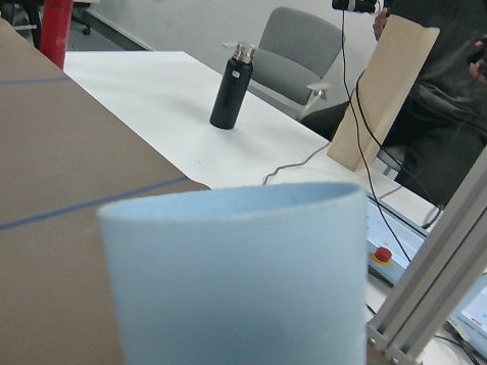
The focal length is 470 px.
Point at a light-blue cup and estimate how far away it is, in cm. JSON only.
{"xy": [238, 283], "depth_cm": 11.4}
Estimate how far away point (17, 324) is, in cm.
47.8
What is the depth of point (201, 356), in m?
0.12
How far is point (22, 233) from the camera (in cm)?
58.7
